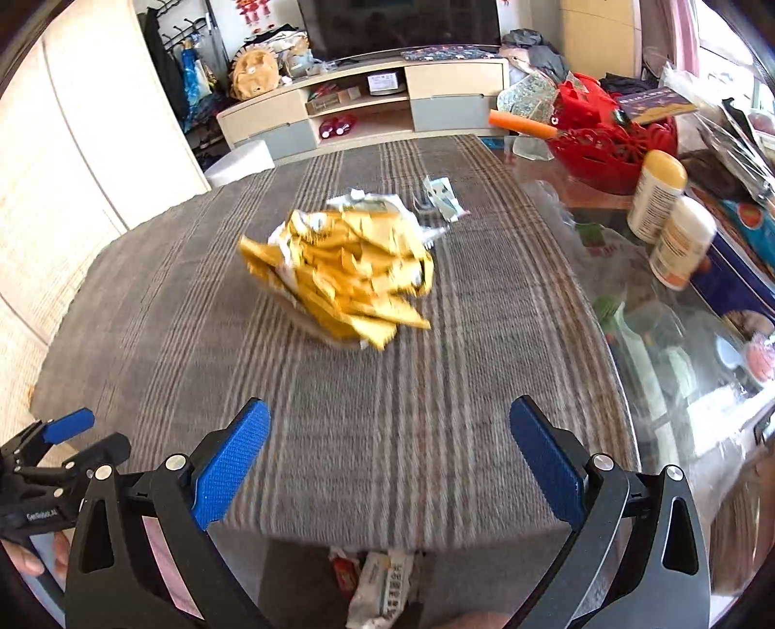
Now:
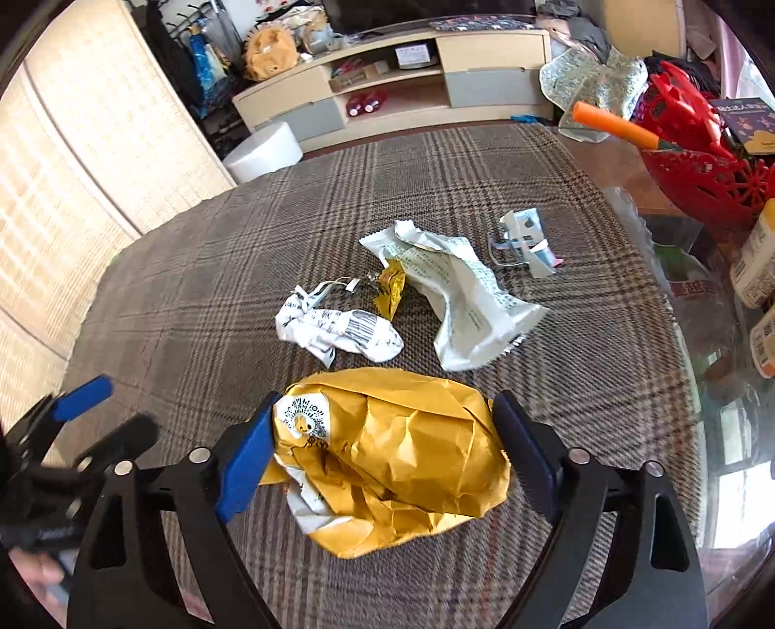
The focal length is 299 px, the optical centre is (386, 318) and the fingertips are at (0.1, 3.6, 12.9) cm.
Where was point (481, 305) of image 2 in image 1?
[399, 227]
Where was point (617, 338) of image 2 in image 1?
[510, 252]
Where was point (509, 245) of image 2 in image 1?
[430, 205]
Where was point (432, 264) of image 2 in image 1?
[373, 210]
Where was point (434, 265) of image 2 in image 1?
[374, 210]
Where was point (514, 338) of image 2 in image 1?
[424, 245]
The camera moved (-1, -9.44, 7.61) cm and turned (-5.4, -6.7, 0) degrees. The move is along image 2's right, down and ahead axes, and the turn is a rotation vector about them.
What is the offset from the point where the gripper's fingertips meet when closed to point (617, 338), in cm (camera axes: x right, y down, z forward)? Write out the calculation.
Match in image 1: (510, 252)
Lens distortion: too large to triangulate
Estimated depth ≈ 14.8 cm
Right of the camera ≈ 14.7 cm
Down from the camera ≈ 1.3 cm
From the fingertips = (right, down, depth) − fingertips = (14.7, 1.3, 14.8) − (0.1, 3.6, 12.9) = (14.6, -2.3, 1.9) cm
If I closed now, would that point be between the fingertips? no
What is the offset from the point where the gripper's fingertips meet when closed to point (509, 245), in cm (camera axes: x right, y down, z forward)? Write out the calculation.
Match in image 1: (430, 205)
Lens distortion: too large to triangulate
Estimated depth ≈ 19.2 cm
Right of the camera ≈ 8.6 cm
Down from the camera ≈ -5.1 cm
From the fingertips = (right, down, depth) − fingertips = (8.6, -5.1, 19.2) − (0.1, 3.6, 12.9) = (8.5, -8.7, 6.3) cm
If I closed now, would that point be between the fingertips? no
